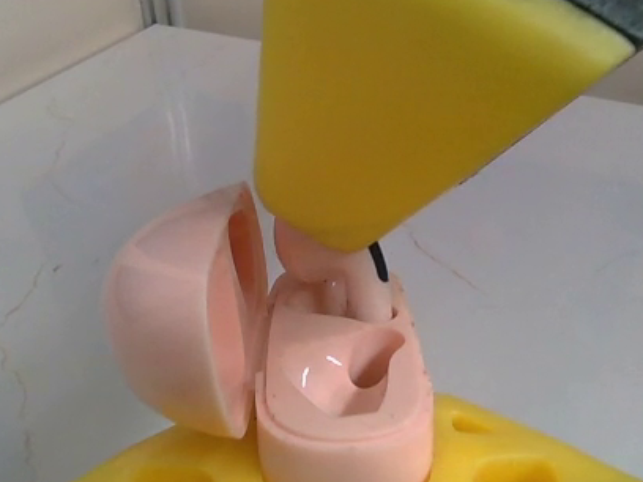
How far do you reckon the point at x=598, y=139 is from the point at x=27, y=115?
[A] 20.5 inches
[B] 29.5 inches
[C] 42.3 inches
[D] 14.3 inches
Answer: [A] 20.5 inches
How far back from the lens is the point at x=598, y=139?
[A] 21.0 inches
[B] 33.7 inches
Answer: [A] 21.0 inches
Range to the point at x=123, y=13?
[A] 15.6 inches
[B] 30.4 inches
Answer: [B] 30.4 inches
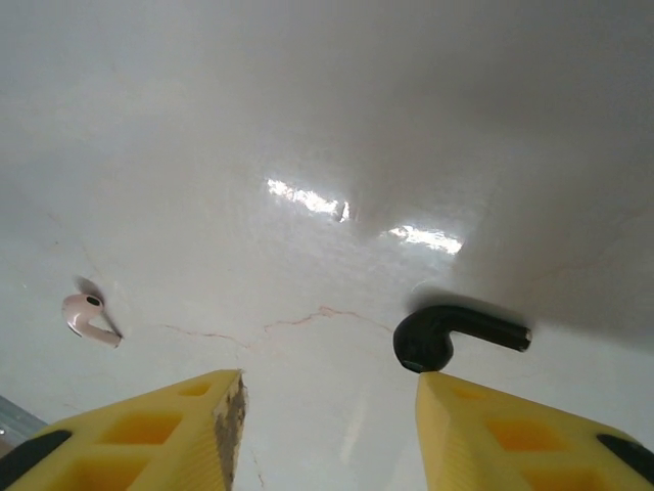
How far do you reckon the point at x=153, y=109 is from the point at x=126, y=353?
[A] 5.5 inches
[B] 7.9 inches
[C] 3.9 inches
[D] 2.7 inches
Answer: [A] 5.5 inches
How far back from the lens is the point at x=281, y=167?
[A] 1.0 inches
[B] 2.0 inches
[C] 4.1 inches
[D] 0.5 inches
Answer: [C] 4.1 inches
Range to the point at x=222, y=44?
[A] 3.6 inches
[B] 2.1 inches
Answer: [A] 3.6 inches
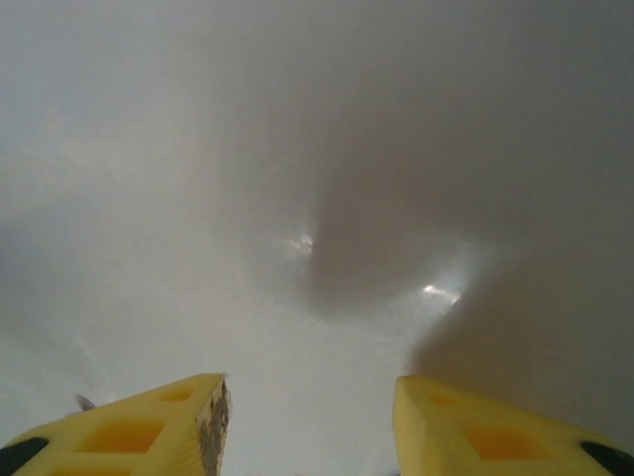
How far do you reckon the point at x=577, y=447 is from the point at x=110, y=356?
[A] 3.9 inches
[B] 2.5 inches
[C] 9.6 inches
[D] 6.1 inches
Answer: [D] 6.1 inches
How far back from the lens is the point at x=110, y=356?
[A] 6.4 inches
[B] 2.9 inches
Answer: [A] 6.4 inches
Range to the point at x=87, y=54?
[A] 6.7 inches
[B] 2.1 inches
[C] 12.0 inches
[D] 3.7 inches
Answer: [D] 3.7 inches
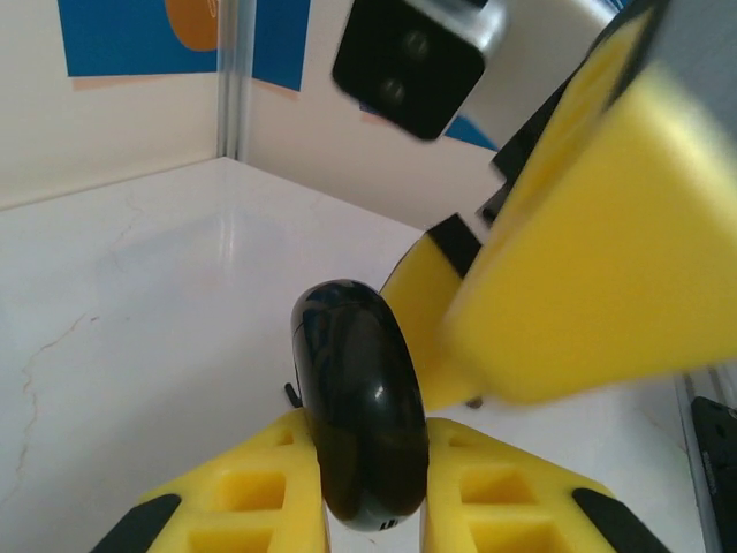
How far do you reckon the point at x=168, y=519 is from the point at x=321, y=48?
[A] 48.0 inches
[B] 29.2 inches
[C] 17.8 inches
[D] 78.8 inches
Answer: [B] 29.2 inches
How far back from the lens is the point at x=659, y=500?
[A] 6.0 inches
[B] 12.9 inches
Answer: [B] 12.9 inches
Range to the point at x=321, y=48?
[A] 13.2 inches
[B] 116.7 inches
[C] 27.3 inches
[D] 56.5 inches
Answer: [C] 27.3 inches
